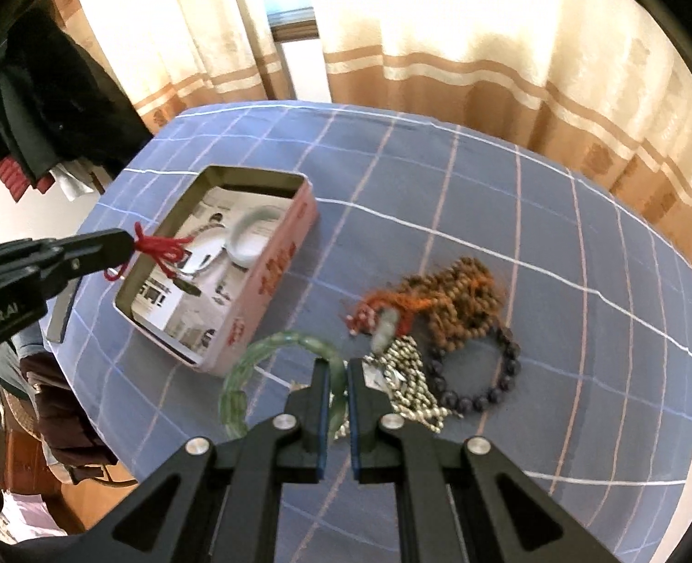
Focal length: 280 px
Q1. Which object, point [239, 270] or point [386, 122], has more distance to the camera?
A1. point [386, 122]

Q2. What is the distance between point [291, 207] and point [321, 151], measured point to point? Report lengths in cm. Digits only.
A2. 14.5

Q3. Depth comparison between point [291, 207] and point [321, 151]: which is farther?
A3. point [321, 151]

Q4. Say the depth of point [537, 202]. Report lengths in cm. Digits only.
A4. 26.9

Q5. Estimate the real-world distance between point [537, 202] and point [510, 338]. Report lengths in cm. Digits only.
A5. 18.1

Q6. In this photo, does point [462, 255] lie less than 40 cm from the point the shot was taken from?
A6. Yes

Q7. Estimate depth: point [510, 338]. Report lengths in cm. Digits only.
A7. 20.2

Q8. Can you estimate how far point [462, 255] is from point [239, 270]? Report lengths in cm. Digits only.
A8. 21.7

